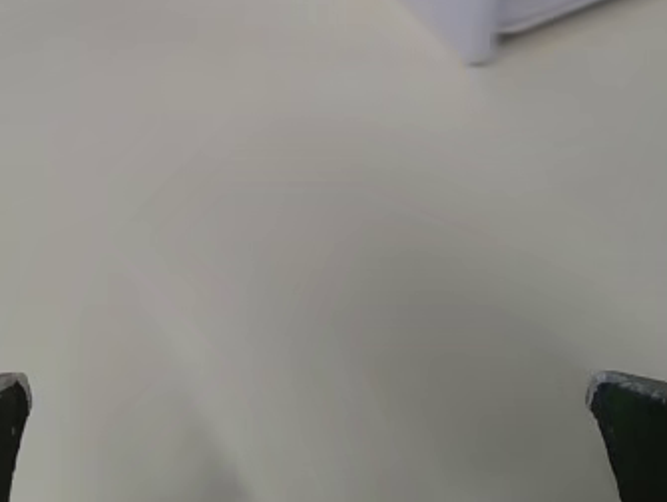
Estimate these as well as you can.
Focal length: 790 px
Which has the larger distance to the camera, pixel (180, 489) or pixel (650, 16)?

pixel (650, 16)

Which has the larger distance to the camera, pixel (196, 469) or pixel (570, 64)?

pixel (570, 64)

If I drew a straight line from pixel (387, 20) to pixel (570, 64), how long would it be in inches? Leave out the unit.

2.0

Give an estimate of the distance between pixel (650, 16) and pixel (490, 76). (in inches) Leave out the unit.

1.9

